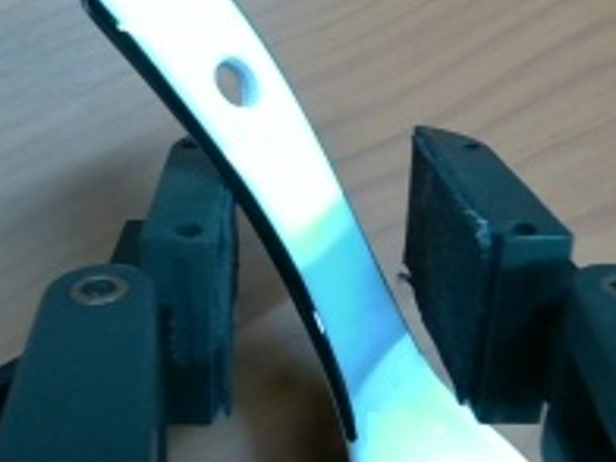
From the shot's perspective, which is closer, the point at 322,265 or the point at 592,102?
the point at 322,265

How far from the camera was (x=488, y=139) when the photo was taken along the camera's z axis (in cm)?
14.3

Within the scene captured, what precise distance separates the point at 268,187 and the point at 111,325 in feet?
0.093

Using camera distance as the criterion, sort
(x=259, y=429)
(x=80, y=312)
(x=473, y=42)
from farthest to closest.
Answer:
(x=473, y=42)
(x=259, y=429)
(x=80, y=312)

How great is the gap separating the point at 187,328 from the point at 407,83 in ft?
0.262

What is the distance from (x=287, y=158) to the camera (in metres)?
0.088

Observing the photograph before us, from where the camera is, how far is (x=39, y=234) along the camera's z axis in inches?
3.95

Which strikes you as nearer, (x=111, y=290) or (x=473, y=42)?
(x=111, y=290)

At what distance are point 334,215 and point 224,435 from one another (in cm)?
4.1

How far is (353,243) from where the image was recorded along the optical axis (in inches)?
3.67

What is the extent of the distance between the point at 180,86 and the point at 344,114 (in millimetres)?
54

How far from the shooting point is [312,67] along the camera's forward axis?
0.127m

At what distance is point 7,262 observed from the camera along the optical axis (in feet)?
0.320

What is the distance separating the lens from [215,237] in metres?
0.074

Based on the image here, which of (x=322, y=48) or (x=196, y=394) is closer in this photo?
(x=196, y=394)

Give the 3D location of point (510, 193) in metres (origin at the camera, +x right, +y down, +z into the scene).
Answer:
(0.025, -0.005, 0.085)

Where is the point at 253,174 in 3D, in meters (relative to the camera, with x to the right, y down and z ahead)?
(-0.007, -0.007, 0.085)

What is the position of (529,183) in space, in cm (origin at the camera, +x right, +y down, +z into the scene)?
(4.7, -1.0, 14.6)

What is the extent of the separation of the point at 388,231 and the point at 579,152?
0.184 feet

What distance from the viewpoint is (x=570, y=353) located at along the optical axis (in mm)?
75

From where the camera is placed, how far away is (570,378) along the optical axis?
0.076 m

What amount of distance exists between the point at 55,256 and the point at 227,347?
0.037m

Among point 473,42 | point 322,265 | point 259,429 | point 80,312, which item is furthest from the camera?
point 473,42
